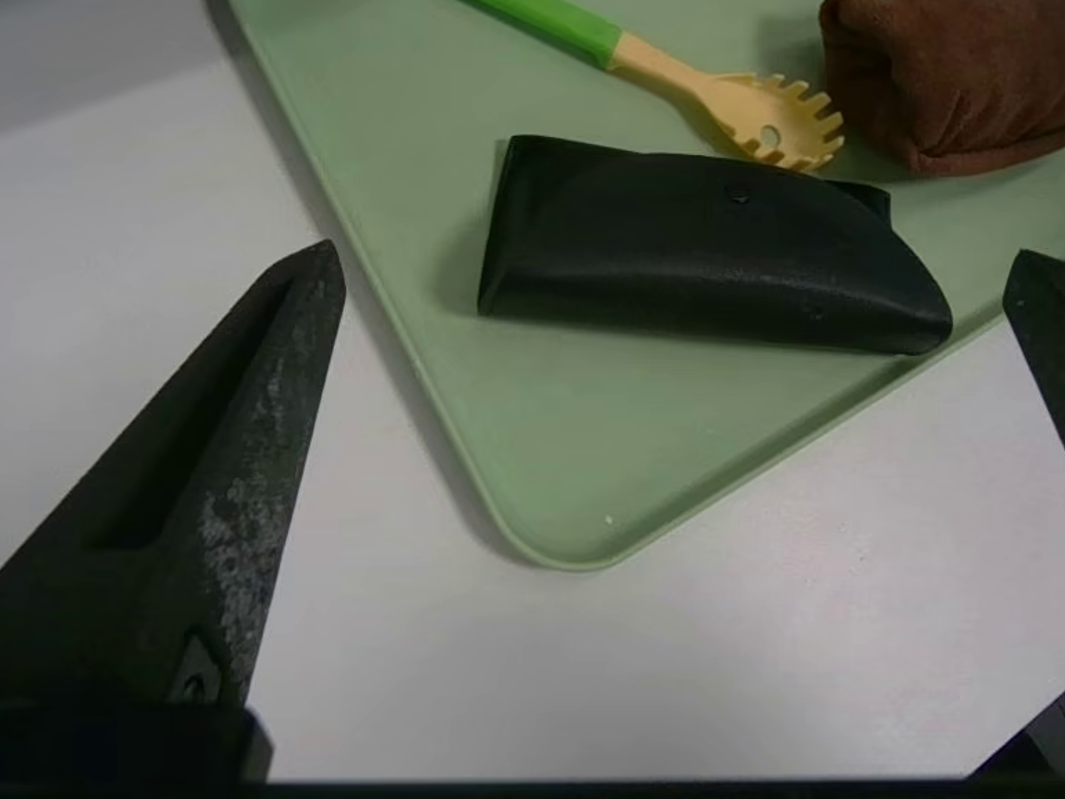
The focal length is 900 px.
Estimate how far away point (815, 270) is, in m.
0.325
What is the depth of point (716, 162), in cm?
33.6
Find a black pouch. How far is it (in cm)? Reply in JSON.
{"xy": [669, 243], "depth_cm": 31.1}
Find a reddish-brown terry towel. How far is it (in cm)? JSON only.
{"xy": [971, 56], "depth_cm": 33.8}
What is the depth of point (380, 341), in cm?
31.4
